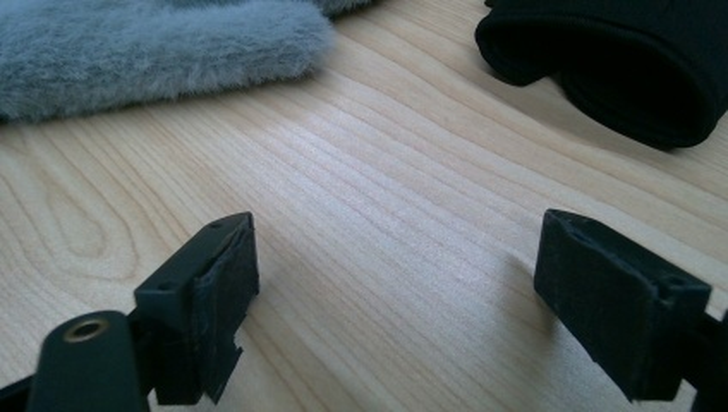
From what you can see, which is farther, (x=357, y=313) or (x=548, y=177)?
(x=548, y=177)

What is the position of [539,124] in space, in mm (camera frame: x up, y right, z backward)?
(29, 62, -131)

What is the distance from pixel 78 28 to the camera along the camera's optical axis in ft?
0.383

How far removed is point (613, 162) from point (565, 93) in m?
0.032

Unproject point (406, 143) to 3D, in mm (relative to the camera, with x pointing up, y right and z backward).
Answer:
(21, 15, -127)

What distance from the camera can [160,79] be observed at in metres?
0.126

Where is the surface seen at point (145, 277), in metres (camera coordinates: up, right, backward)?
(-0.020, -0.061, -0.104)

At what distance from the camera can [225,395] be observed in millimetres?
90

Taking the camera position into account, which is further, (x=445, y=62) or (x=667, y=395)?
(x=445, y=62)

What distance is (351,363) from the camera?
0.307ft

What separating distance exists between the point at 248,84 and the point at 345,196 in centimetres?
6.2

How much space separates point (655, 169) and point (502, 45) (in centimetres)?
6.6

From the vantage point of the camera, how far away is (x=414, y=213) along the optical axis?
0.114 meters

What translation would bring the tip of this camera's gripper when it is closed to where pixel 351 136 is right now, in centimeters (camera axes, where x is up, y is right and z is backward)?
(3.0, -1.3, -1.6)

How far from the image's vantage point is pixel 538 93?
13.8 cm

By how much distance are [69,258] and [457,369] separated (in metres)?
0.112

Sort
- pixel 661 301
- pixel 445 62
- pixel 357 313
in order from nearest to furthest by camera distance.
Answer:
pixel 661 301
pixel 357 313
pixel 445 62

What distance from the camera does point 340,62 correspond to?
14.7 cm

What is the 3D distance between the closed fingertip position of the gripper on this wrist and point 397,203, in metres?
0.008

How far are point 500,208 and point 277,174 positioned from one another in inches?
2.81

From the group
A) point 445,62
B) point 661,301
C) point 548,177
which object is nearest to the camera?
point 661,301

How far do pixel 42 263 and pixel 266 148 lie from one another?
2.85 inches

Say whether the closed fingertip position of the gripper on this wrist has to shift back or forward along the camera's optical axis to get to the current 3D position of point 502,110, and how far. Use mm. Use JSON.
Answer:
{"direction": "forward", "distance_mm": 22}

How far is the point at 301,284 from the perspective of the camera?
4.08 inches

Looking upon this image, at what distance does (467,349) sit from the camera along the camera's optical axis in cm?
9.5

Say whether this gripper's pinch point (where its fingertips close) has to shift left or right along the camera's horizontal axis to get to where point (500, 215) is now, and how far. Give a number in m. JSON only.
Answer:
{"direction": "right", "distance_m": 0.033}

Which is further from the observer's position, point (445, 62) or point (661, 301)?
point (445, 62)
